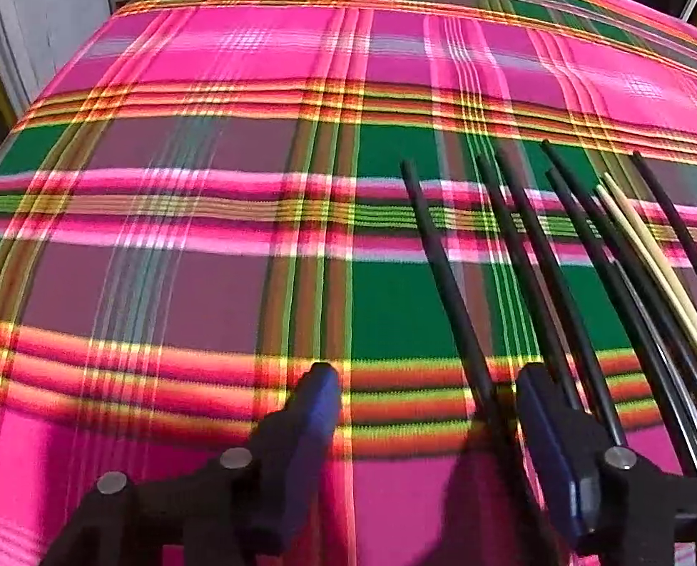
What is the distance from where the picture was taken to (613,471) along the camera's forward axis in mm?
65

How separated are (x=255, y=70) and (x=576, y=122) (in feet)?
0.59

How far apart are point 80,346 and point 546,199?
0.19 m

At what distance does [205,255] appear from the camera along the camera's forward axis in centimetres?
15.2

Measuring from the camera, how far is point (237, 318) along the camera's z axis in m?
0.14

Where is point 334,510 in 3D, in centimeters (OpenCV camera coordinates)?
(-0.6, 6.3, 11.1)

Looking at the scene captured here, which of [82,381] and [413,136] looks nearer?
[82,381]

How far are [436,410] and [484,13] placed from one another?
0.30 m

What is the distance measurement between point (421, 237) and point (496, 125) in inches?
3.42

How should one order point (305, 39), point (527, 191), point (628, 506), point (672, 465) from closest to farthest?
point (628, 506), point (672, 465), point (527, 191), point (305, 39)

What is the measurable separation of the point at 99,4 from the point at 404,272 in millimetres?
1363

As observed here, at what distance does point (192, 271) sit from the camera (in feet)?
0.49

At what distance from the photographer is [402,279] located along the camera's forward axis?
150 mm

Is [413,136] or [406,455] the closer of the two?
[406,455]

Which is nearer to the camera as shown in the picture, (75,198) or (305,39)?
(75,198)

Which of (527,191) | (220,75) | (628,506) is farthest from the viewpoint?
(220,75)

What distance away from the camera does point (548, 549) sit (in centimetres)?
10.1

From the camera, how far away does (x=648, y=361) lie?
0.432ft

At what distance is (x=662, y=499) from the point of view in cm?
5.5

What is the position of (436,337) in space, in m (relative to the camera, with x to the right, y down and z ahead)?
(0.028, 0.018, 0.139)

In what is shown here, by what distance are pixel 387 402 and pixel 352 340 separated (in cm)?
2.3

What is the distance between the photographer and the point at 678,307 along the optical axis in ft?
0.46

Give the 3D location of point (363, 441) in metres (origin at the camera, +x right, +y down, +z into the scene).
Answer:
(0.003, 0.046, 0.122)
